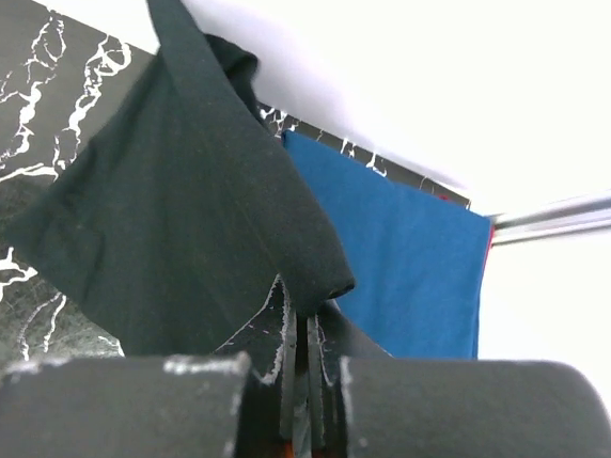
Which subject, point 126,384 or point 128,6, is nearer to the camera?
point 126,384

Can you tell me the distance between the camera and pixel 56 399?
0.106 ft

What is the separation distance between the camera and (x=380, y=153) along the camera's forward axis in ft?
1.357

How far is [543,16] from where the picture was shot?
219 mm

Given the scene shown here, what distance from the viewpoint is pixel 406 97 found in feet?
1.040

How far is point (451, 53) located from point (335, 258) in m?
0.206

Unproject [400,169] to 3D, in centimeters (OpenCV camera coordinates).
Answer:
(9.6, -6.1, 42.6)

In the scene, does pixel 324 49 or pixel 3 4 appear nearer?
pixel 324 49

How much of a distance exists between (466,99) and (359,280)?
0.159 m

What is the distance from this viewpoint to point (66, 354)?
30.3 cm

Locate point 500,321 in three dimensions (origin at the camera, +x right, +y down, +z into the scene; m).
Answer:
(0.211, 0.100, 0.449)

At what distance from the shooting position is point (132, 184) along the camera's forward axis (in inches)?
12.31

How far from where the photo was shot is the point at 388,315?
0.346 m

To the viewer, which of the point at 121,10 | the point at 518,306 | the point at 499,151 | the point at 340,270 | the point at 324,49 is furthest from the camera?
the point at 518,306

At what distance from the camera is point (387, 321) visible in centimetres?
34.4

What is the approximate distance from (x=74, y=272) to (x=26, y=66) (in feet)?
0.543

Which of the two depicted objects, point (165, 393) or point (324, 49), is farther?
point (324, 49)

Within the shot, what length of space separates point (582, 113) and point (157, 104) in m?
0.304

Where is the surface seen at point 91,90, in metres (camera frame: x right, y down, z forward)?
(-0.173, -0.112, 0.336)

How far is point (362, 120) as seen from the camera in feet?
1.204

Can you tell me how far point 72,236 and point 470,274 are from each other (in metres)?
0.334

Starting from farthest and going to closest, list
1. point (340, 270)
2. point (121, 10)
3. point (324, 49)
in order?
point (121, 10) > point (324, 49) > point (340, 270)

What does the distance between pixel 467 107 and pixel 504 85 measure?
0.116ft
